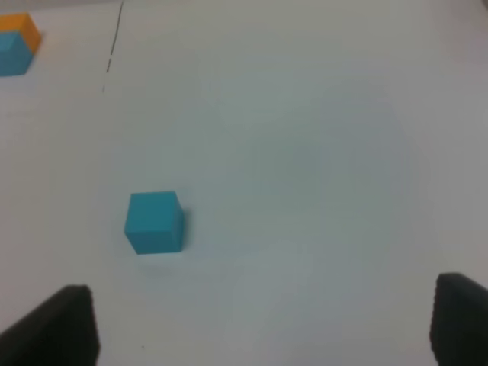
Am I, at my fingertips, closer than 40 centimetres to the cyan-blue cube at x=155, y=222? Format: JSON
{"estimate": true}
